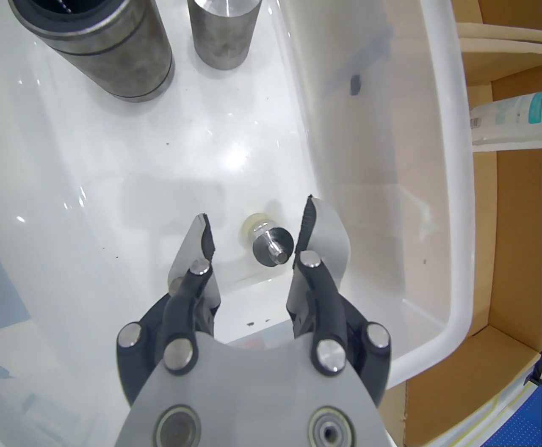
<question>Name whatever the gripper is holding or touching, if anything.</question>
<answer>Nothing.</answer>
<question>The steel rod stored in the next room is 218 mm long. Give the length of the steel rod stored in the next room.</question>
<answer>The steel rod stored in the next room is 218 mm long.</answer>
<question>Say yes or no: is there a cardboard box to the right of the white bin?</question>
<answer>Yes, there is cardboard to the right of the white bin.</answer>
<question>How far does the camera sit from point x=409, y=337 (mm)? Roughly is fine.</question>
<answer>97</answer>
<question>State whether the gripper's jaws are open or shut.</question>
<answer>The gripper's jaws are open.</answer>
